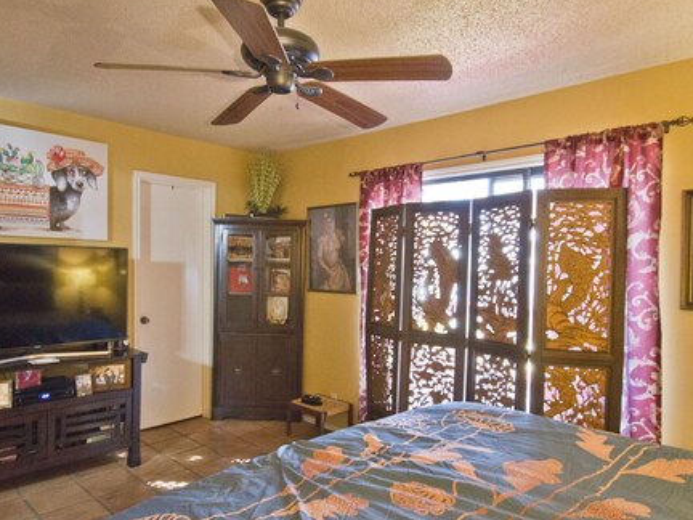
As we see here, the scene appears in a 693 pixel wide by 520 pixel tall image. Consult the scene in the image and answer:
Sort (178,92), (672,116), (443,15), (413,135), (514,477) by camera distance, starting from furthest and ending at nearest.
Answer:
(413,135) → (178,92) → (672,116) → (443,15) → (514,477)

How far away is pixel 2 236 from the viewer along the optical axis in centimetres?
307

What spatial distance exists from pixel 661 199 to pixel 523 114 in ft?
3.22

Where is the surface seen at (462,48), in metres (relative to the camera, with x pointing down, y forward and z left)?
(-1.08, 2.37, -0.60)

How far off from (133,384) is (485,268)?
2.61 m

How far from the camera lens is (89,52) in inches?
95.5

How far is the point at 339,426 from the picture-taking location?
12.9 ft

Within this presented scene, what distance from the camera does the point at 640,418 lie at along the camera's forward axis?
238 cm

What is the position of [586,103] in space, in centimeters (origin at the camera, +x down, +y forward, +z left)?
(-93, 276, -143)

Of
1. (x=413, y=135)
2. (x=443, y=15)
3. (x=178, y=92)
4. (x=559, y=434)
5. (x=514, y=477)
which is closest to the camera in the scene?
(x=514, y=477)

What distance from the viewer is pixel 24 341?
286 cm

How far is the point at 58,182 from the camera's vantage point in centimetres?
332

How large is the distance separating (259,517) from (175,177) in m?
3.52

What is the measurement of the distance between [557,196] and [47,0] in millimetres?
2698

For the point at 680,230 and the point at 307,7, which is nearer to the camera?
the point at 307,7

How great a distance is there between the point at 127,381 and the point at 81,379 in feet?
1.02

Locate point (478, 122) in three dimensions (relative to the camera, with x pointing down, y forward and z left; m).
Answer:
(-0.95, 3.20, -0.92)

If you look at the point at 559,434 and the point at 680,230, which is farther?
the point at 680,230

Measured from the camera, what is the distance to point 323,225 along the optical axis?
13.4ft

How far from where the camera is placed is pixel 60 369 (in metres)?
2.97

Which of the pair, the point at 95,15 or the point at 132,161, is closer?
the point at 95,15

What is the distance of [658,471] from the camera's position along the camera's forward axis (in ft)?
4.74

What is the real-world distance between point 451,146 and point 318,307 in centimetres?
182
